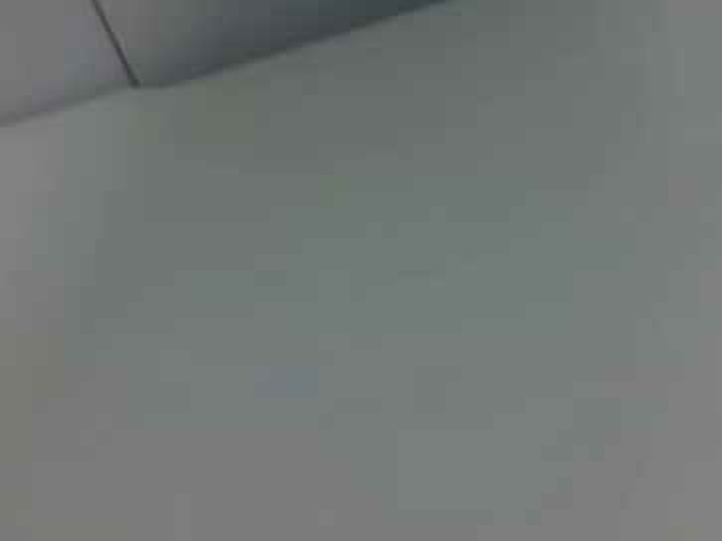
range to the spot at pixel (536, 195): 55.0 centimeters
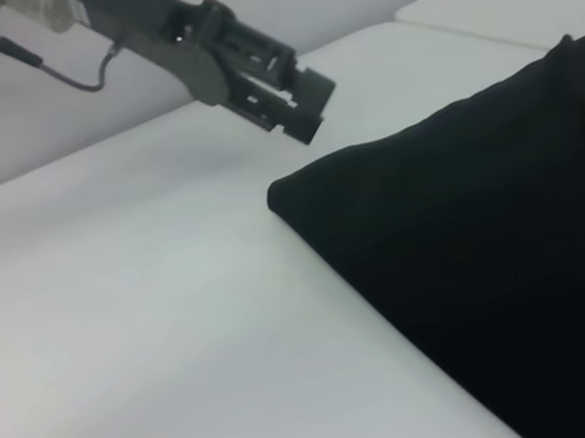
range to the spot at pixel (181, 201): 57.5 centimeters
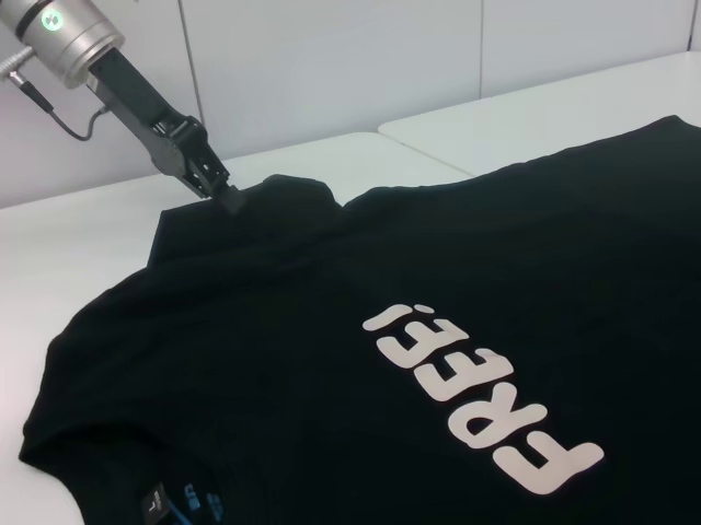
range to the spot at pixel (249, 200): 61.1 centimeters
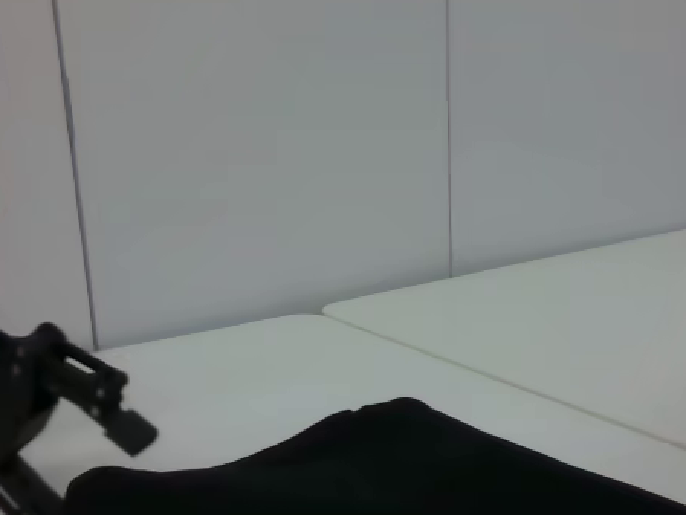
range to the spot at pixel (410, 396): 63.0 centimeters
